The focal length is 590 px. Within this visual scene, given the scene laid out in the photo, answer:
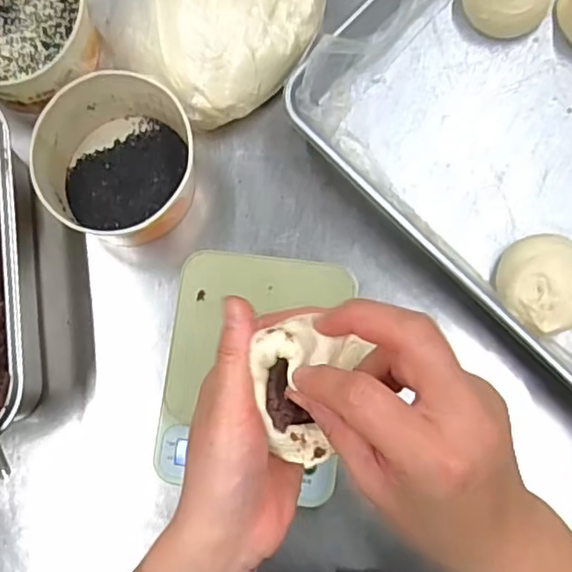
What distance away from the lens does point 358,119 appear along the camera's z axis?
52.6 cm

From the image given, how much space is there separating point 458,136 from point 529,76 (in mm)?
78

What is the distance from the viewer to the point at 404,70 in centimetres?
53.9

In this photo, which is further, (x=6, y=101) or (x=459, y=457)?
(x=6, y=101)

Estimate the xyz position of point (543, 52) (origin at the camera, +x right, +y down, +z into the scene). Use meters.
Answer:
(0.213, -0.194, 0.555)

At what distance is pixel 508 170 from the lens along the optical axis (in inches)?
21.19

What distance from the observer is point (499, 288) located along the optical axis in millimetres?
492

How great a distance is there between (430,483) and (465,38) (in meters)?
0.444

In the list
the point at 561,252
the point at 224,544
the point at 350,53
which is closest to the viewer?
the point at 224,544

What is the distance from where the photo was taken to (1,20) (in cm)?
51.9

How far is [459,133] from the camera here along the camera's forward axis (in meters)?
0.543

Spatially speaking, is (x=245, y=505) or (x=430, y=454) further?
(x=245, y=505)

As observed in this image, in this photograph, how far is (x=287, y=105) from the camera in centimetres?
50.1

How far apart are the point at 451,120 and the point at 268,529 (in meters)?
0.393

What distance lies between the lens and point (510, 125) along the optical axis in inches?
21.41

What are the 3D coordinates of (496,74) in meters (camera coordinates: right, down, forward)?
(0.174, -0.177, 0.551)

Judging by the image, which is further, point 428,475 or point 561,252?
point 561,252

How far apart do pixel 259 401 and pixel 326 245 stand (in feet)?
0.863

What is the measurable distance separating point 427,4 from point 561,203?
0.669 feet

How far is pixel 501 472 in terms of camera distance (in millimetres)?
245

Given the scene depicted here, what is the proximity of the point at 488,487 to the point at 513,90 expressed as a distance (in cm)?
40.6

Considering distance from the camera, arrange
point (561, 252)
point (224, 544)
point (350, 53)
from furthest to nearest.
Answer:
point (350, 53) > point (561, 252) > point (224, 544)

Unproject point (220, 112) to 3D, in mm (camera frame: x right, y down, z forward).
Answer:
(-58, -141, 505)
